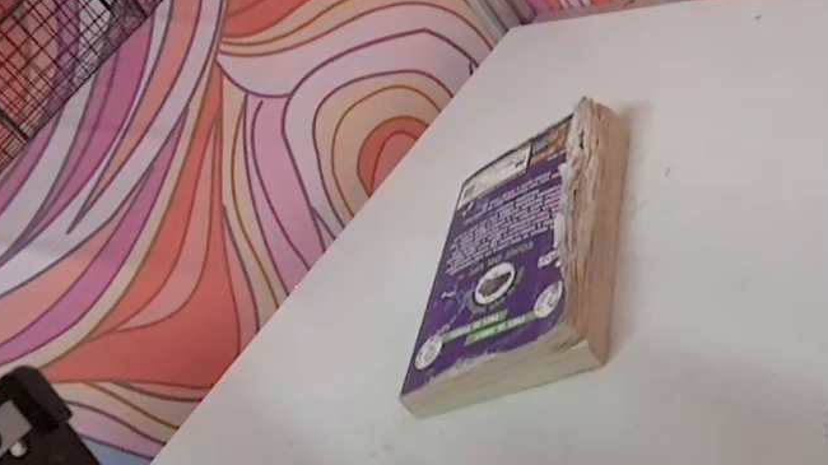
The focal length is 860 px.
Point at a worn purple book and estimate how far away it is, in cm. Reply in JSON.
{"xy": [512, 329], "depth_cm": 47.8}
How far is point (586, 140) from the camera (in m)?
0.546
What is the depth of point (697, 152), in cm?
52.1
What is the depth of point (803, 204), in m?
0.434
